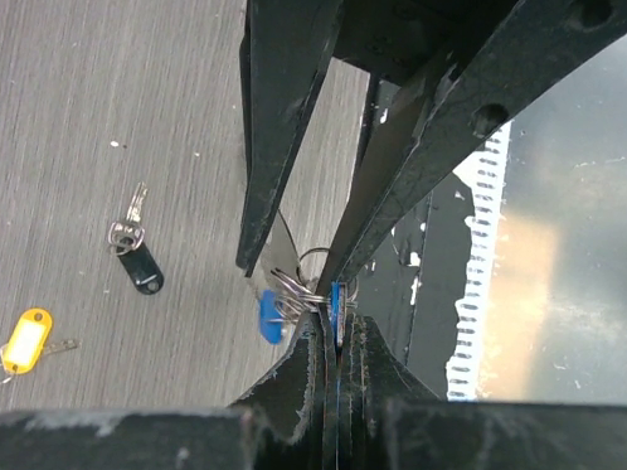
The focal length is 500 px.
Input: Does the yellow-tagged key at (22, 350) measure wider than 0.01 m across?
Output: Yes
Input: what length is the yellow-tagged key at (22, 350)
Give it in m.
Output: 0.050 m
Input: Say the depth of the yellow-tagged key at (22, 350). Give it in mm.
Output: 357 mm
